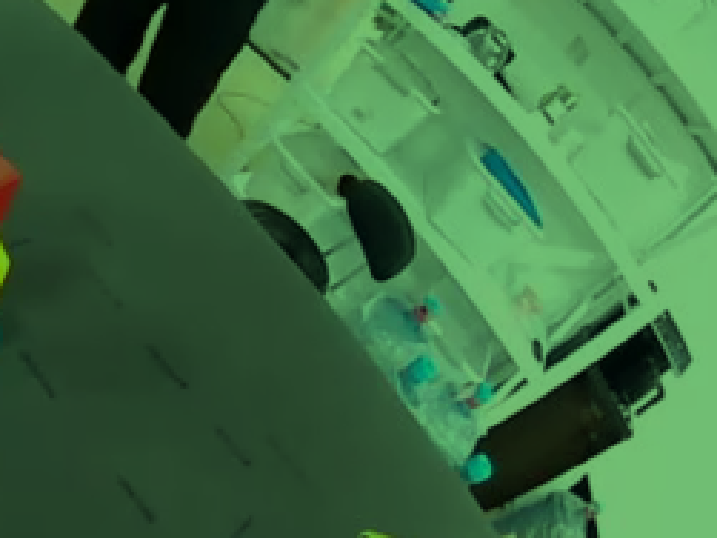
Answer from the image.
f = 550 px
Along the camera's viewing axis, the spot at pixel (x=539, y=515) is 173 centimeters out.
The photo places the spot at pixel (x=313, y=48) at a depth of 327 centimeters.
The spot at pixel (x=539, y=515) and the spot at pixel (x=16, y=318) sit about 188 centimeters from each other.
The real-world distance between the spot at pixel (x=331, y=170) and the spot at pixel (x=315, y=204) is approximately 12 centimeters.
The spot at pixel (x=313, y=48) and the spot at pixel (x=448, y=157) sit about 190 centimeters from each other.
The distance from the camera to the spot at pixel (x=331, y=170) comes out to 167 centimeters.
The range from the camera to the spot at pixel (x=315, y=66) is 153 centimeters.
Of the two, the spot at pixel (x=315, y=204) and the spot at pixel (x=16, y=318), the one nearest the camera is the spot at pixel (x=16, y=318).
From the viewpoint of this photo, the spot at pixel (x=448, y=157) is 175 centimeters away.
